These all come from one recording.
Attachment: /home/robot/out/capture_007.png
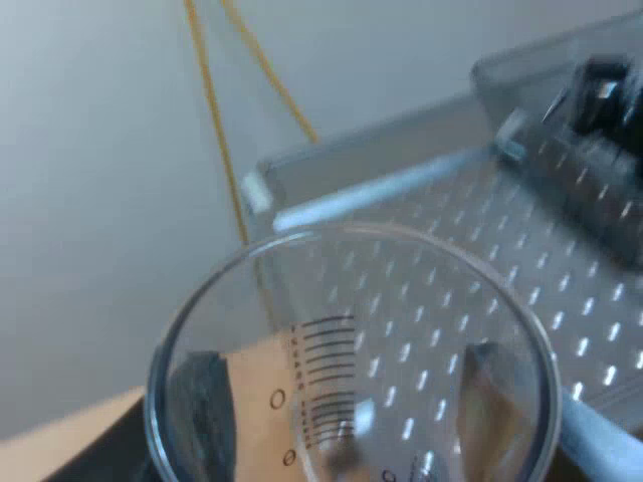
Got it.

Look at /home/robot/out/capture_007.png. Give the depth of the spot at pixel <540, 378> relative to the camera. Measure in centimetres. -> Approx. 9.2 cm.
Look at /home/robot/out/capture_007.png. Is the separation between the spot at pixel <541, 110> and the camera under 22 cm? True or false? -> False.
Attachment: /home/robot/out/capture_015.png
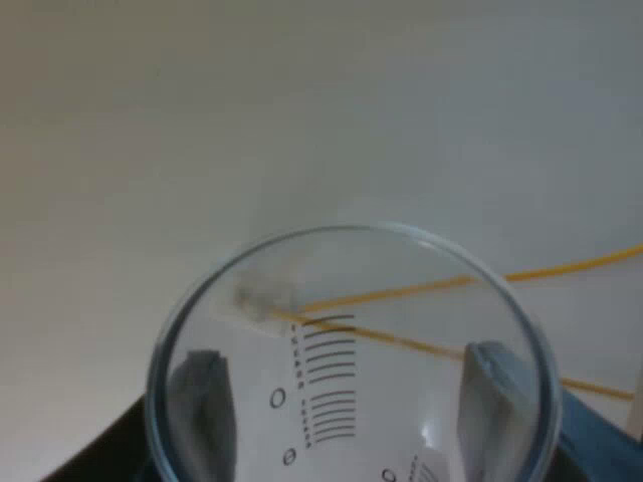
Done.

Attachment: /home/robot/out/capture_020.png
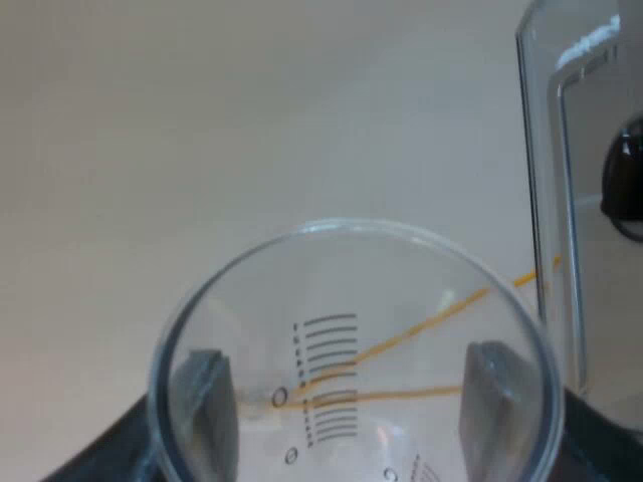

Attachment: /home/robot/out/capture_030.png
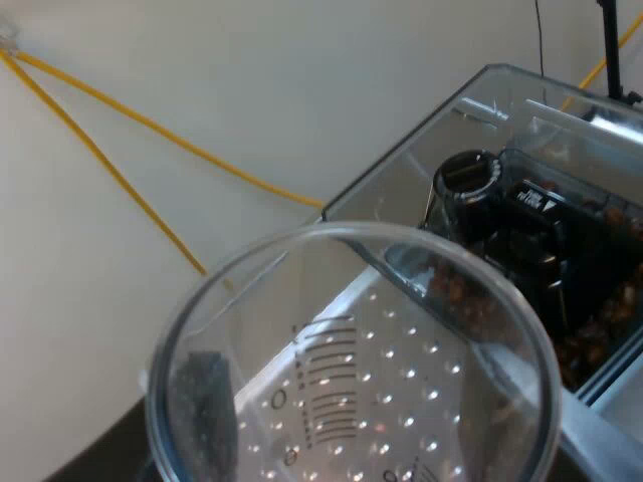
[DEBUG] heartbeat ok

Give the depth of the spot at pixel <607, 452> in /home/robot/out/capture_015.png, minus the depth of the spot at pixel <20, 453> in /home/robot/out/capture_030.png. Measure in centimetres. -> -94.5 cm.
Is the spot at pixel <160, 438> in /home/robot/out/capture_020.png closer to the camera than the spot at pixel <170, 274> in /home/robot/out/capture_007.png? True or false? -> True.
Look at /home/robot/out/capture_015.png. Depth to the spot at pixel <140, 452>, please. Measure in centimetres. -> Approx. 8.0 cm.
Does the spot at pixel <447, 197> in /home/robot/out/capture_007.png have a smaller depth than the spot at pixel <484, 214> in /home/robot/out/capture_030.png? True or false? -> False.
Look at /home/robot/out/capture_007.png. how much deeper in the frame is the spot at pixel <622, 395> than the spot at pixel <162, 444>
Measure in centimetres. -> Approx. 17.3 cm.
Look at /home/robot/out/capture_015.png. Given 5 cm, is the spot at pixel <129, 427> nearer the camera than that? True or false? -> False.
